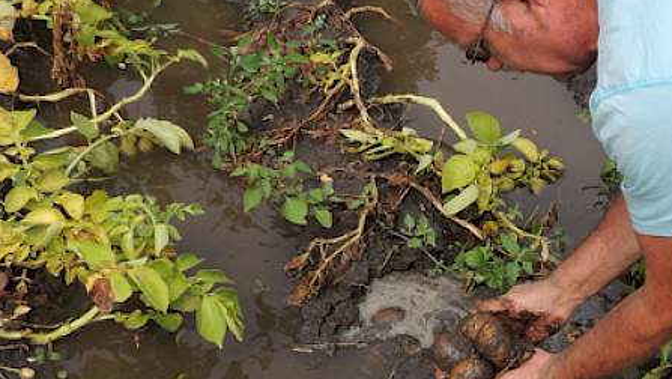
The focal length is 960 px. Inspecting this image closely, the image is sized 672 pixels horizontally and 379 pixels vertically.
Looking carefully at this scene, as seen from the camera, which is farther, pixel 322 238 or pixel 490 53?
pixel 322 238

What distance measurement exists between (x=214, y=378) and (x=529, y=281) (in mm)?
983

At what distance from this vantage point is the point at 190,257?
2680 millimetres

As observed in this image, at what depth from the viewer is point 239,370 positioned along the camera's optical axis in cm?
288

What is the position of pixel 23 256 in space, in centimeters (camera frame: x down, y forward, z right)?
(19, 281, -84)

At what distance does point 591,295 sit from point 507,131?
1.00 metres

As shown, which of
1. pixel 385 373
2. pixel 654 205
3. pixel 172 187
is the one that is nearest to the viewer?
pixel 654 205

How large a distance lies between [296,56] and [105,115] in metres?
0.70

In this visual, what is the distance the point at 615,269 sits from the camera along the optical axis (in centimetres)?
261

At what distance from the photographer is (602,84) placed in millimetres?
1658

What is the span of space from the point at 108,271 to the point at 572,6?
1434mm

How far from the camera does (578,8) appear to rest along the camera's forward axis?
5.85 ft

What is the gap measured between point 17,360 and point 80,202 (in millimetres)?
520

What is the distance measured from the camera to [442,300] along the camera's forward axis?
9.84ft

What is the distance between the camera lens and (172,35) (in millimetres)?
3979

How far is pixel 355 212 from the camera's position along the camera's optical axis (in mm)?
3193

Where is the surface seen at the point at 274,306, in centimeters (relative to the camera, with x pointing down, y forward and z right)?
(36, 304, -19)

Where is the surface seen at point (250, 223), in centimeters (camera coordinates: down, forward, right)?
(11, 328, -28)

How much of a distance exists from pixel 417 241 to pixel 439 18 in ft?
4.07

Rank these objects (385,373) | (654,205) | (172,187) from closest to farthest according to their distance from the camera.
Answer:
1. (654,205)
2. (385,373)
3. (172,187)

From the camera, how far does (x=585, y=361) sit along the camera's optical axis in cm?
220

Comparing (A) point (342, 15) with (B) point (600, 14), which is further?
(A) point (342, 15)

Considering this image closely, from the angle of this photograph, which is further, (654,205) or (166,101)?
(166,101)
